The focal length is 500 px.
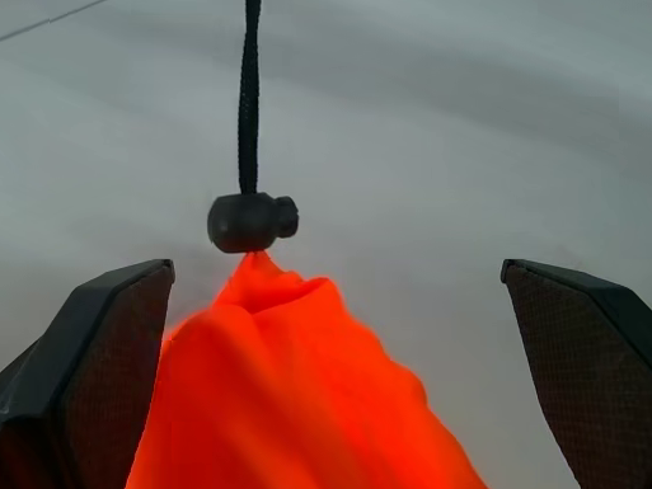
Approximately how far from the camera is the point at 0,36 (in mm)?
240

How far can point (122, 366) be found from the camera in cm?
7.3

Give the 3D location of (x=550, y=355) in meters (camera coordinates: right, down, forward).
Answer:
(0.039, 0.019, 0.089)

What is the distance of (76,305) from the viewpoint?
2.80 inches

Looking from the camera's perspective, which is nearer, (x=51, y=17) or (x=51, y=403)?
(x=51, y=403)

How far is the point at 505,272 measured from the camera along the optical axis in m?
0.107

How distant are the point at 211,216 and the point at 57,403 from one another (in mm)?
69

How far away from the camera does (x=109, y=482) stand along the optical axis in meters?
0.068

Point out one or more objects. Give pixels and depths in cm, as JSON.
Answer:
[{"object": "toggle", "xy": [253, 221], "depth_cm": 11.9}]

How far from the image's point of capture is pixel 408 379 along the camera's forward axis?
0.142m

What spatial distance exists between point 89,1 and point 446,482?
0.302 meters

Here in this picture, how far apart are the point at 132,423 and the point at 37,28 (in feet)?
0.843

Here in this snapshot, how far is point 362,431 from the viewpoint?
12.5 cm

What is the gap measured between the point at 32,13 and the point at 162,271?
0.792 ft

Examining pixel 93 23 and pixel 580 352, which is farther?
pixel 93 23

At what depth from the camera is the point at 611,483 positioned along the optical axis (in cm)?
7.2

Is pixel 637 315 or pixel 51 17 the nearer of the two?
pixel 637 315

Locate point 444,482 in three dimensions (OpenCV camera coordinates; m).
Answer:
(0.028, 0.057, 0.121)
